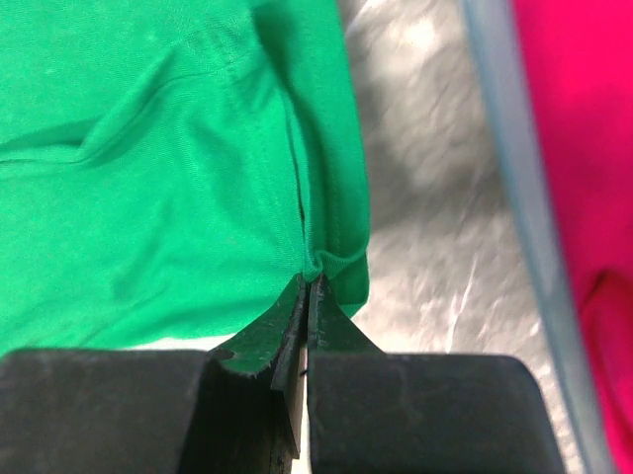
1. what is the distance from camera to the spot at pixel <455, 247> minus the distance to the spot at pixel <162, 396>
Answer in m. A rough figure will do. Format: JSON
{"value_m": 0.16}
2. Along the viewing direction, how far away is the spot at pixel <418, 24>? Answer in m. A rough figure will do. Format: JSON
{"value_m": 0.16}
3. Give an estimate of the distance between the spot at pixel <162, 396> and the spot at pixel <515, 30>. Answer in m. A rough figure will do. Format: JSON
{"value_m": 0.18}
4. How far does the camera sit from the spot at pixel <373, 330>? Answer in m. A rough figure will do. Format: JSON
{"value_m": 0.21}
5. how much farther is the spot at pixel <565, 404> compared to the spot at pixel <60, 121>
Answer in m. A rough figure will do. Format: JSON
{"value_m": 0.04}
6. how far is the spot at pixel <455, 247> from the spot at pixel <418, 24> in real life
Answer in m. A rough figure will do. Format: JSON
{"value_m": 0.10}
